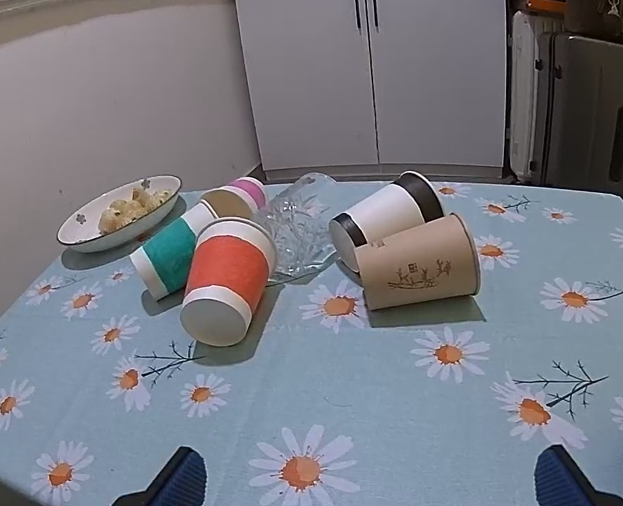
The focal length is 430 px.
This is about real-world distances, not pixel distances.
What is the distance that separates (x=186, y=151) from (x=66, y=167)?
0.521 metres

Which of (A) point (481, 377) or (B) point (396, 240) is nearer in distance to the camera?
(A) point (481, 377)

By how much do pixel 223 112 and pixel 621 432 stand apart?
1603 millimetres

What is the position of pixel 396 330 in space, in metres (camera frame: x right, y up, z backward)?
(0.064, -0.058, -0.315)

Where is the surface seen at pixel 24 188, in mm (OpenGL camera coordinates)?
(-612, 168, -752)

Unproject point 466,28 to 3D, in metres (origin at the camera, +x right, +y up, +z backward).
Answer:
(0.517, 0.843, -1.320)

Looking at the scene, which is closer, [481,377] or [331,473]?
[331,473]

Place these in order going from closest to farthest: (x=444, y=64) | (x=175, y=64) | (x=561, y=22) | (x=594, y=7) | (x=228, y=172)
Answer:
(x=594, y=7) → (x=561, y=22) → (x=175, y=64) → (x=444, y=64) → (x=228, y=172)

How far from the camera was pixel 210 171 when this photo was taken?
59.17 inches

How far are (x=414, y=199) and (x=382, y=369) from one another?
0.530 ft

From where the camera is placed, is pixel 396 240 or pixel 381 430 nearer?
pixel 381 430

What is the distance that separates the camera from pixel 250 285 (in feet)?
1.084

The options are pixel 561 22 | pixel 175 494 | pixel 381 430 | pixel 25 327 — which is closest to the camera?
pixel 175 494

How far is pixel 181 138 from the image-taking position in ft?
4.333

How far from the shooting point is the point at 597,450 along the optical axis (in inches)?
7.48

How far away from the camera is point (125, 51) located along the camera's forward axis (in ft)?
3.333

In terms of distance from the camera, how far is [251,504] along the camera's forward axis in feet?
0.682

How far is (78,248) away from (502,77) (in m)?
1.463

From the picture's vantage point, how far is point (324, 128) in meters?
1.681

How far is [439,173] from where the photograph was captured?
1.643m

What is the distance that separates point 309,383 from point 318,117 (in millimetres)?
1520

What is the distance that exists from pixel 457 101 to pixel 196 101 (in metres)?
0.934

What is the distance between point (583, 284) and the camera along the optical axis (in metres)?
0.325
